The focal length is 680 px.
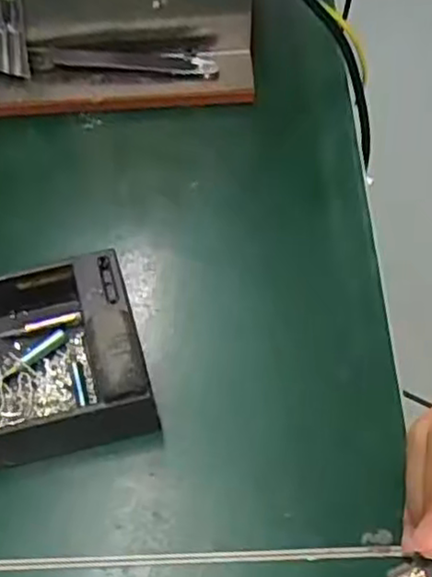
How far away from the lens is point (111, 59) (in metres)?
0.389

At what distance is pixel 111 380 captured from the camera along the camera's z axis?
0.861 feet

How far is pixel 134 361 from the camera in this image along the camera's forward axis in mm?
266

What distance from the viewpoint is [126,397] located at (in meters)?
0.262

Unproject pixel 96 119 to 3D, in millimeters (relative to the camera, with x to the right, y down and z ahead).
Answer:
(-64, -88, 387)

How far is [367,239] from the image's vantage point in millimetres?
339

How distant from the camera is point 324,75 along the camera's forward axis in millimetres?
409

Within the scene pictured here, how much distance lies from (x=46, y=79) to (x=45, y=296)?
13.7cm

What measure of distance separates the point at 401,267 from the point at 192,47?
64.2 cm

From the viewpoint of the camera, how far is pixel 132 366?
0.869 feet

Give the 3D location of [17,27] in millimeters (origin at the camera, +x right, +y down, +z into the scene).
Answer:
(-99, -127, 364)

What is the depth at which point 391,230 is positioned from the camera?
3.052ft

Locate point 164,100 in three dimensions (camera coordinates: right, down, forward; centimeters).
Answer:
(-2.8, -9.8, 38.9)

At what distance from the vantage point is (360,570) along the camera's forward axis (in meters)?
0.256
